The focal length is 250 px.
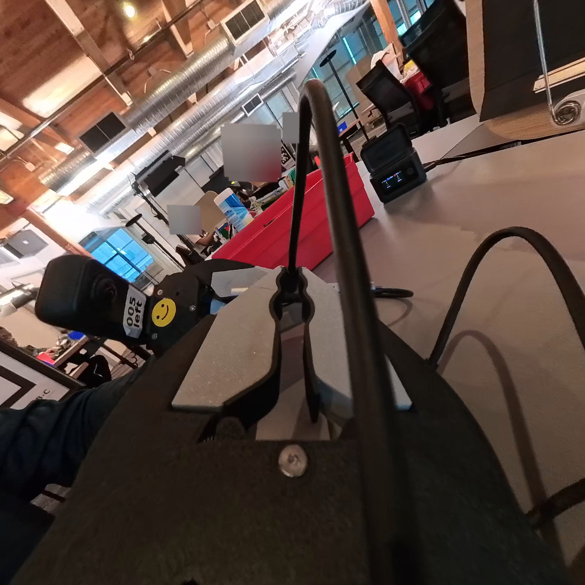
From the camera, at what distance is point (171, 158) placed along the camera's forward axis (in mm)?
1492

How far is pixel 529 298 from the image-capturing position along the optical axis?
0.159 meters

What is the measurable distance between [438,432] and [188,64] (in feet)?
17.329

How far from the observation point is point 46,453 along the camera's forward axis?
0.333 meters

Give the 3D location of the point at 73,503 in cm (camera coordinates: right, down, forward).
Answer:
(-4.2, 4.0, 4.7)

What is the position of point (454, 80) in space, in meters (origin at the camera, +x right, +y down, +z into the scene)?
(1.049, -1.373, 1.592)

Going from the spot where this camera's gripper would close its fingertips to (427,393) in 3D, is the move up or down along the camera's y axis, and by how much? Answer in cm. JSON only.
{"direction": "down", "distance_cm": 4.2}

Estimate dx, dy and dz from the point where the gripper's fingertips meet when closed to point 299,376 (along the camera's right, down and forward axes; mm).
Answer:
(7, 96, 86)

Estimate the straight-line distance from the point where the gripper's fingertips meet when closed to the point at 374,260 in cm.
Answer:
19.0

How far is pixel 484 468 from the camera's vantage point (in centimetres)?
5.2

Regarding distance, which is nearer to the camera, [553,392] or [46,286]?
[553,392]

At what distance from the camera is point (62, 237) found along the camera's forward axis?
429.0 centimetres

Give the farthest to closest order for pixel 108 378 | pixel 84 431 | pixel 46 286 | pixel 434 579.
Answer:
pixel 108 378, pixel 84 431, pixel 46 286, pixel 434 579

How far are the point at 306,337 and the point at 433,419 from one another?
0.042 meters

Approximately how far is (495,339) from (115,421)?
0.634ft

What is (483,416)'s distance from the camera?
12.8cm

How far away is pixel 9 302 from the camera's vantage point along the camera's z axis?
1.602 m

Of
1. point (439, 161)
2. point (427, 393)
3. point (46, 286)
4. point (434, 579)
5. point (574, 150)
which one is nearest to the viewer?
point (434, 579)

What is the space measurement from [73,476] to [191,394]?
45.1 centimetres

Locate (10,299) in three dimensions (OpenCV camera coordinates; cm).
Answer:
(-184.1, 4.9, 160.4)

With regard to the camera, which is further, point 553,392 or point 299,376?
point 299,376

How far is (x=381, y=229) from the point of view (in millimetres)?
363

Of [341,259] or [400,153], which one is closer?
[341,259]

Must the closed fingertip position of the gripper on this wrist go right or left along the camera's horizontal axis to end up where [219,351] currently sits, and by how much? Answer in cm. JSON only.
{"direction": "left", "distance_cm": 2.3}

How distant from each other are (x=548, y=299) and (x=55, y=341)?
5.628 meters

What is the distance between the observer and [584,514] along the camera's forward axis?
90 millimetres

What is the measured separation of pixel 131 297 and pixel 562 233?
329 mm
